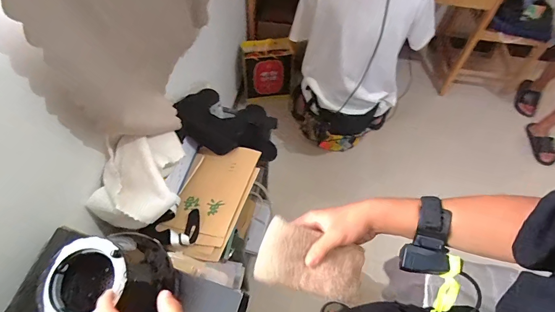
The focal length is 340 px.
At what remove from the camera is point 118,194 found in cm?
68.3

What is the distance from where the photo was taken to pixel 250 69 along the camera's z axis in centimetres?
166.5

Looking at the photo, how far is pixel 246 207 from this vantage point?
1093 mm

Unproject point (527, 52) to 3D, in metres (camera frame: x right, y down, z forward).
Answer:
(1.270, -0.526, 1.705)

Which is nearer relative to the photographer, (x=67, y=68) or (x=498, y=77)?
(x=67, y=68)

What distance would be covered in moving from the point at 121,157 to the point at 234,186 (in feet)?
0.831

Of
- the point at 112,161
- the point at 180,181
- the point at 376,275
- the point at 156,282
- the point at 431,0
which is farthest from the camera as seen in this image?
the point at 376,275

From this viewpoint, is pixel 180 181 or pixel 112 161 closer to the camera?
pixel 112 161

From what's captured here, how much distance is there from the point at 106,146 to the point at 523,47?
73.65 inches

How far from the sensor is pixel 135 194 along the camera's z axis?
0.678 metres

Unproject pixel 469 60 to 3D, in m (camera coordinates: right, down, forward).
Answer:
(1.002, -0.499, 1.754)

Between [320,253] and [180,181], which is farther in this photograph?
[180,181]

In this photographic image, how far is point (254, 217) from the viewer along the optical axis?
4.529ft

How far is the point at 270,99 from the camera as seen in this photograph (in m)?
1.761

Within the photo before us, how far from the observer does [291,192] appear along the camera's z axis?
5.756 feet

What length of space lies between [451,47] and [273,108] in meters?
0.986

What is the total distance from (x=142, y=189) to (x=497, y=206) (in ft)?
1.977

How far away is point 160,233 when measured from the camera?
73.9cm

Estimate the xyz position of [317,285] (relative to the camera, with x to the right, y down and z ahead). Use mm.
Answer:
(50, 163, 420)

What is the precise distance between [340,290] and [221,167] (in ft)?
1.603

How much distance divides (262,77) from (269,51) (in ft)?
0.436

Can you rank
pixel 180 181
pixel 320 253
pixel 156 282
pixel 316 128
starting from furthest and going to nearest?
1. pixel 316 128
2. pixel 180 181
3. pixel 156 282
4. pixel 320 253

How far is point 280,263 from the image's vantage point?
419 mm
